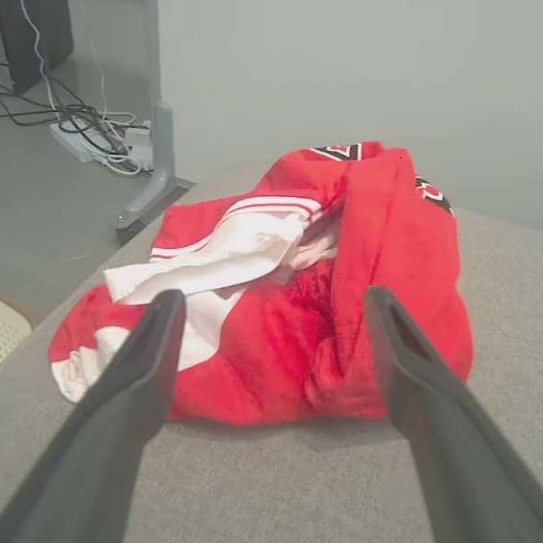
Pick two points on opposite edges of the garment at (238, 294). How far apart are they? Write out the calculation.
Actual span ≈ 23.3 cm
Edge pixels: (68, 314), (458, 269)
Span in the image = sqrt((458 - 68)^2 + (314 - 269)^2) = 393 px
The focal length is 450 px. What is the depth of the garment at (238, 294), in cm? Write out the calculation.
Distance from the camera = focal length * actual span / span in the image = 450 * 23.3 / 393 = 26.7 cm
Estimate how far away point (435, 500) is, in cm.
6.6
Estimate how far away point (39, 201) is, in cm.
105.3
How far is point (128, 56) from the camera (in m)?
1.779
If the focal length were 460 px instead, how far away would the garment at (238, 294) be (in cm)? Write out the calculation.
Distance from the camera = focal length * actual span / span in the image = 460 * 23.3 / 393 = 27.3 cm
